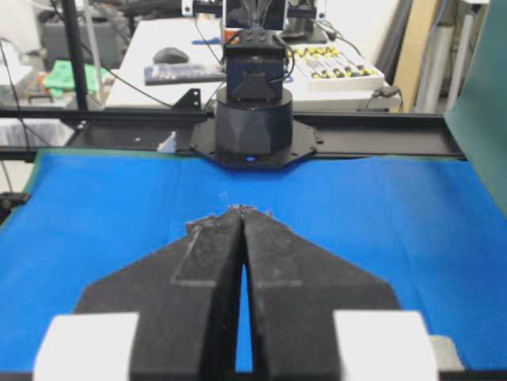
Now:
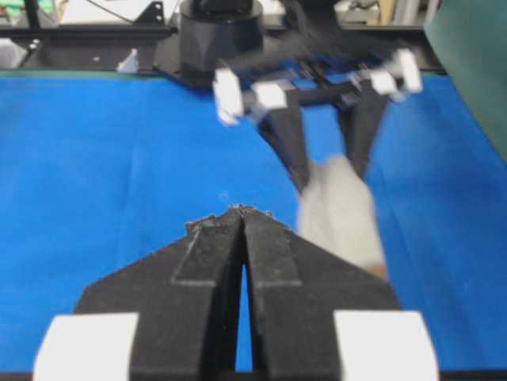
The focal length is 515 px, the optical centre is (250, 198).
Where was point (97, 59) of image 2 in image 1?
[138, 139]
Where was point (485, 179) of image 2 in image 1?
[506, 261]
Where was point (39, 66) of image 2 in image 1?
[85, 145]
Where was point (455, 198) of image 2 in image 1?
[477, 277]
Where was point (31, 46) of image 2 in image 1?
[79, 126]
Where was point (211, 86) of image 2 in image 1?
[243, 166]
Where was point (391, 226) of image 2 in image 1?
[415, 303]
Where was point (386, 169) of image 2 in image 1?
[409, 248]
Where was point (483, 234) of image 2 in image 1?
[506, 314]
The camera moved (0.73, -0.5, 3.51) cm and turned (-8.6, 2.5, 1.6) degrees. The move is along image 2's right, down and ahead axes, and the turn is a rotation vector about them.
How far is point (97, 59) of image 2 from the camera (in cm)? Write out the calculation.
Same point in image 1: (138, 139)
Lens distortion: small
Corrected for the turn = (138, 139) rotated by (8.6, -2.5, -1.6) degrees = (108, 61)
Parallax in x = 108 - 97 = 11 px
Pixels from centre = 108 - 250 = -142 px
Depth = (focal length * move right - pixels from centre * move ahead) / parallax = (515 * 0.73 - (-142) * 3.51) / 11 = (375.95 - (-498.42)) / 11 = 874.37 / 11 = 79.5 cm
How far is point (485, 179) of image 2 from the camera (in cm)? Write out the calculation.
Same point in image 1: (506, 261)
Lens distortion: small
Corrected for the turn = (506, 261) rotated by (8.6, -2.5, -1.6) degrees = (478, 176)
Parallax in x = 478 - 485 = -7 px, too small to triangulate
Depth ≈ 58.3 cm
